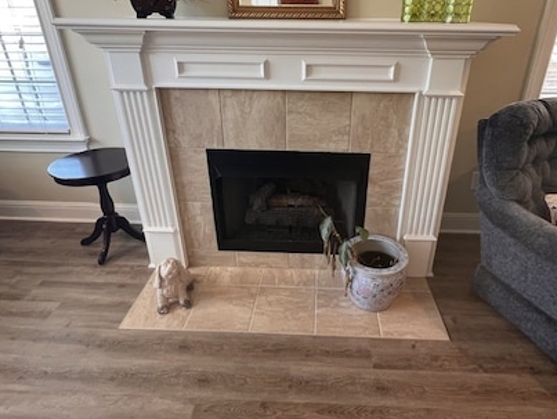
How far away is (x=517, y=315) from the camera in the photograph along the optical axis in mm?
1673

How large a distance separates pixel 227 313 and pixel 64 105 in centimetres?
162

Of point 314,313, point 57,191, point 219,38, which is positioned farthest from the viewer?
point 57,191

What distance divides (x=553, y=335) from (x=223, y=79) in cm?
184

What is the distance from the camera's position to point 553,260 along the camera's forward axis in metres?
1.38

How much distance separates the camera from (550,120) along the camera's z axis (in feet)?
5.27

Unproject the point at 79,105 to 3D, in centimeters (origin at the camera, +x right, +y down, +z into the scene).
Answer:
(-120, -65, 232)

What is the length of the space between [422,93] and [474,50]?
0.91 feet

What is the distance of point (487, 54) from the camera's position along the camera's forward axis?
187 centimetres

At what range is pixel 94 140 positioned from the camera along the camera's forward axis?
96.4 inches

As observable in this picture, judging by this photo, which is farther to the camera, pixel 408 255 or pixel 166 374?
pixel 408 255

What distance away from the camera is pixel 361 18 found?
6.03 ft

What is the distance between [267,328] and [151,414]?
574mm

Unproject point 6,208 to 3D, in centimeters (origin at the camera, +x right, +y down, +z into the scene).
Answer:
(-189, -3, 278)

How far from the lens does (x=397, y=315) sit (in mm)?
1875

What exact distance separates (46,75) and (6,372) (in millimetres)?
1615

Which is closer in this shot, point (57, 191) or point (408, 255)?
point (408, 255)

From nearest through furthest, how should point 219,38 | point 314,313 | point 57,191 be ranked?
point 219,38 < point 314,313 < point 57,191

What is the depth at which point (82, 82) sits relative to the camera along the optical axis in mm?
2246

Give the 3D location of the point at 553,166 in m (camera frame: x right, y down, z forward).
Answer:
(1.42, -0.22, 1.75)

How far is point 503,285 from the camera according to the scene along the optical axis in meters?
1.74

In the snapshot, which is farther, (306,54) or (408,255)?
(408,255)

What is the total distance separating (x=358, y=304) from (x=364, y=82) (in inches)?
43.9
